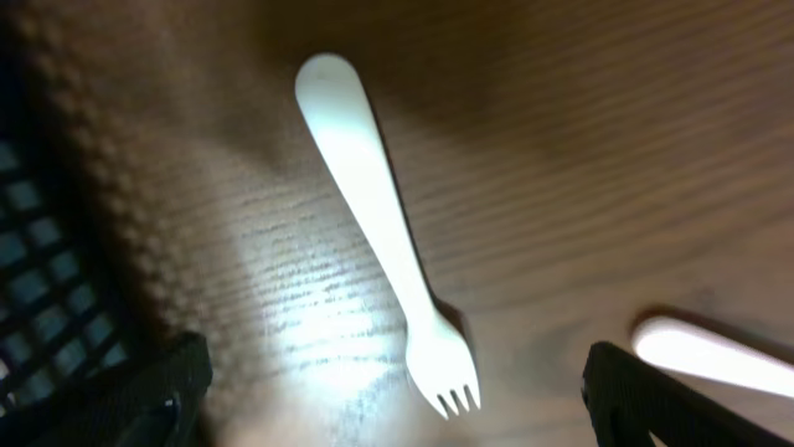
How far from the tips of my gripper is the white plastic utensil near (682, 348)? Give it in centimeters. No need to be exact.
16 centimetres.
How would the gripper need to translate, in its own coordinates, for its tips to touch the white plastic fork near (329, 91)? Give it in centimeters. No need to be exact.
2 centimetres to the left, then 5 centimetres up, then 7 centimetres forward.
